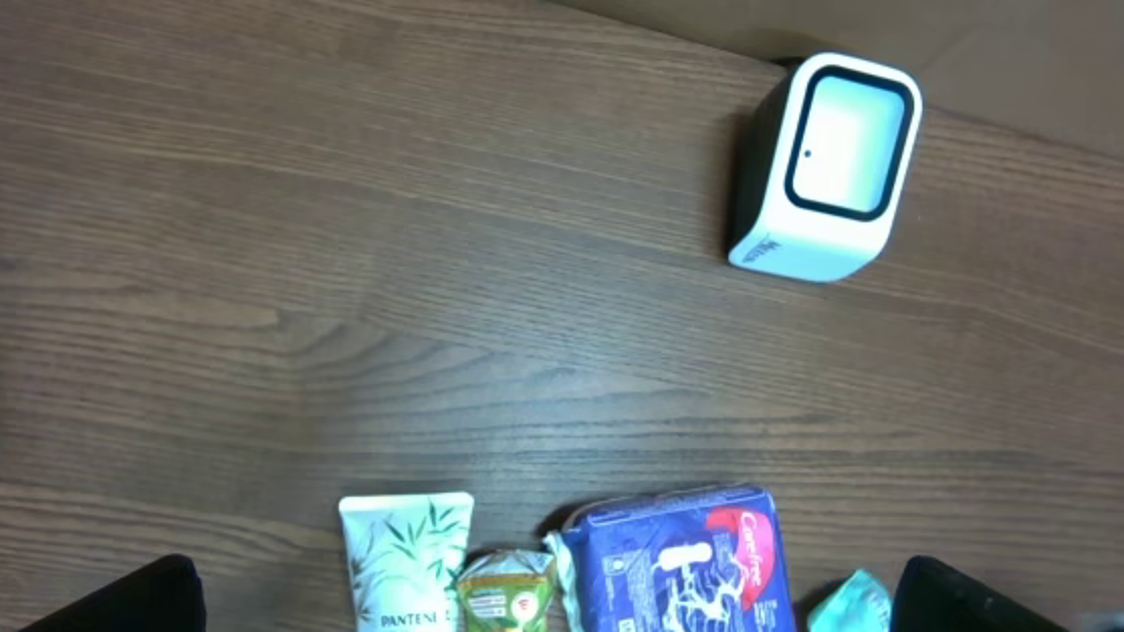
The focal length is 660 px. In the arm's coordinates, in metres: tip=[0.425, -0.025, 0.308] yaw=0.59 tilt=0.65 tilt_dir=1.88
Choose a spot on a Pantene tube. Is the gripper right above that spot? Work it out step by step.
Pantene tube: at (404, 530)
Spot straight below the gripper: (427, 497)
Error right in the image ≈ -0.012 m
Error up in the image ≈ -0.018 m
Image right, in the arm's axes = (cos(yaw), sin(yaw)) = (cos(0.59), sin(0.59)) = (0.831, 0.556)
Image up, in the arm's axes = (-sin(yaw), cos(yaw)) = (-0.556, 0.831)
Move = error right × image right + error up × image up = -0.012 × (0.831, 0.556) + (-0.018) × (-0.556, 0.831) = (0.000, -0.022) m
New position = tip + move = (0.425, -0.025) + (0.000, -0.022) = (0.425, -0.047) m
Distance to move = √(0.000² + (-0.022)²) = 0.022 m
Lined up (within 0.02 m)? 0.022 ≥ 0.02, so no
